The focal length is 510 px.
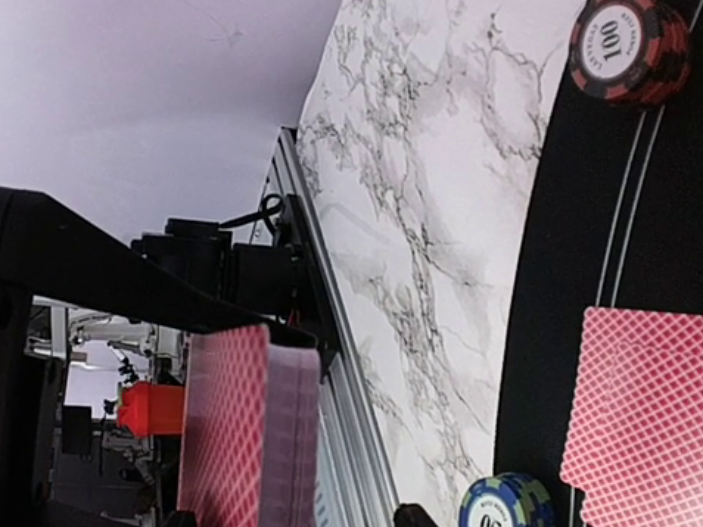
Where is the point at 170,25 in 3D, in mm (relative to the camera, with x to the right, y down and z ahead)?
(-186, -255, 474)

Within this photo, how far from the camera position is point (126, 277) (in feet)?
0.338

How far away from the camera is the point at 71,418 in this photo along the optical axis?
295.9 cm

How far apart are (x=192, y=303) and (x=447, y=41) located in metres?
0.226

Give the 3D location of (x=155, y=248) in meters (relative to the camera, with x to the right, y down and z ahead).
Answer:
(-0.150, -0.012, 0.370)

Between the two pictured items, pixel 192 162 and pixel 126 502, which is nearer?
pixel 192 162

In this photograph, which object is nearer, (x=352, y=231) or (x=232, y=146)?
(x=352, y=231)

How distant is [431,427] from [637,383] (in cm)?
12.8

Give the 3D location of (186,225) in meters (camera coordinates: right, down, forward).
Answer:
(-0.133, -0.031, 0.394)

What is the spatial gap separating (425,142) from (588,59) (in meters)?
0.141

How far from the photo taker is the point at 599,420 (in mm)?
153

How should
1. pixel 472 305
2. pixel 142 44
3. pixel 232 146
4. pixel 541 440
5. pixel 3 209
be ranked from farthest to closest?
pixel 232 146, pixel 142 44, pixel 472 305, pixel 541 440, pixel 3 209

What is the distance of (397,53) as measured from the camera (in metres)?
0.326

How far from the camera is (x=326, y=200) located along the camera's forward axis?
1.408ft

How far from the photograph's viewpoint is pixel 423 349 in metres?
0.267

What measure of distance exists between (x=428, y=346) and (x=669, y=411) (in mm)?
146

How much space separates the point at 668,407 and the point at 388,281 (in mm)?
201

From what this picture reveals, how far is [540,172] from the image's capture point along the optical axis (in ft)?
0.635

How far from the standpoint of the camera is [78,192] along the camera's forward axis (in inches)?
24.62

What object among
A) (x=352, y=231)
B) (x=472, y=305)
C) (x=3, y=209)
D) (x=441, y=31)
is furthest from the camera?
(x=352, y=231)

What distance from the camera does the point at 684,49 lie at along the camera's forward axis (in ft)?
0.412

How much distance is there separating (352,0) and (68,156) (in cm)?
41.3

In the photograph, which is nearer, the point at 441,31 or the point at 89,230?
the point at 89,230
